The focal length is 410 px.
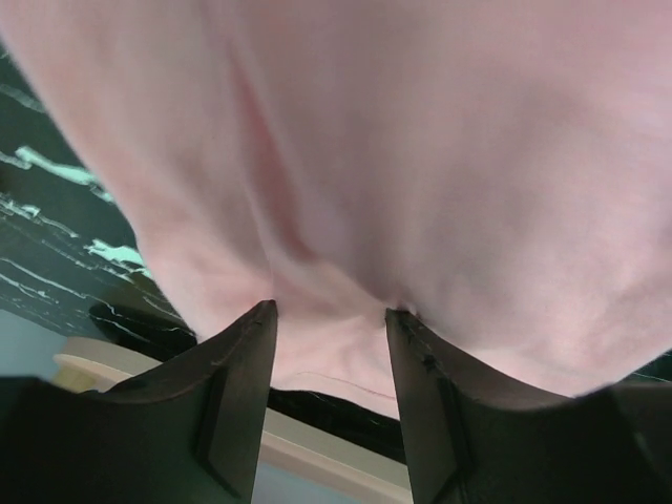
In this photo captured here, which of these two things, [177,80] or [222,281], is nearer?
[177,80]

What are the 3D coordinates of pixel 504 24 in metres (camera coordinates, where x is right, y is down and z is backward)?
(0.032, -0.044, -0.078)

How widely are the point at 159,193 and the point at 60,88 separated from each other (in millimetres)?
40

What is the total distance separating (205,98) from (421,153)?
0.059m

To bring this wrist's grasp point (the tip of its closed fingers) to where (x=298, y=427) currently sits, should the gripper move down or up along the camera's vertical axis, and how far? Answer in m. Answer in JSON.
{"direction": "down", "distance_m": 0.098}

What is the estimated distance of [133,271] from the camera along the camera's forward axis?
20.2 centimetres

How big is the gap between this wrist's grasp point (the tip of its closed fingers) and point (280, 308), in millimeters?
22

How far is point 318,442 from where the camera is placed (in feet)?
0.907

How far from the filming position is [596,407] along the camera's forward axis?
0.038 metres

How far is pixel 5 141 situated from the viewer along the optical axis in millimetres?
144

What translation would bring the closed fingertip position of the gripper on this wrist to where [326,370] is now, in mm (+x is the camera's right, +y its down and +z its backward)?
(-3, 31, -31)

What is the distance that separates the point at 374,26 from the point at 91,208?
138mm

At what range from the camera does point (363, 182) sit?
0.113m

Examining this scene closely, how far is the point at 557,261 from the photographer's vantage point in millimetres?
117

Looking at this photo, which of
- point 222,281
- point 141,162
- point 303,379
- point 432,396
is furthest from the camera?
point 303,379

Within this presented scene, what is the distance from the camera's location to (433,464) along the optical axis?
0.083 metres

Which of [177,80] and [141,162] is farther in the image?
[141,162]

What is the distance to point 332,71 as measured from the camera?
0.092m

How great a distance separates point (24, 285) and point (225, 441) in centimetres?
28.7

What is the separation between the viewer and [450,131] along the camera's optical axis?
97mm

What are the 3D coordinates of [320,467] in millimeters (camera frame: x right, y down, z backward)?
(-13, 169, -325)

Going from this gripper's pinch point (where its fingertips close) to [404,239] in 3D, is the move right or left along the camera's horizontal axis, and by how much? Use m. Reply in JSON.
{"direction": "right", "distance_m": 0.022}

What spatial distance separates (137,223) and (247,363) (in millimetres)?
85

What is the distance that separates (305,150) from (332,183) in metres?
0.012

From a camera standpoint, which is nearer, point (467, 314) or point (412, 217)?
point (412, 217)

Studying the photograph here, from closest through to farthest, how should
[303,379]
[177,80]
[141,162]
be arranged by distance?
[177,80] < [141,162] < [303,379]

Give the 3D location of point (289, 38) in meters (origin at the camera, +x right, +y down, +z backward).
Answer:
(-0.010, -0.047, -0.088)
